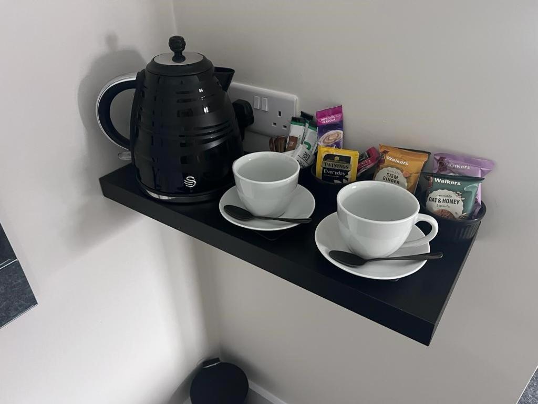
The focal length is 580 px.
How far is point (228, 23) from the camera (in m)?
0.920
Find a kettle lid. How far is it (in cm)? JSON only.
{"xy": [178, 60], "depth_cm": 82.9}
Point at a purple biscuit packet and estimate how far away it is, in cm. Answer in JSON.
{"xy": [463, 169], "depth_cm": 78.5}
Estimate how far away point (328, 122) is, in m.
0.871
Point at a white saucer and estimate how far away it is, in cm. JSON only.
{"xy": [369, 269], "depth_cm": 74.1}
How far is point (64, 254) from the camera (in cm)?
94.6
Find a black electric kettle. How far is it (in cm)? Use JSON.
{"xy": [179, 125], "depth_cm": 82.5}
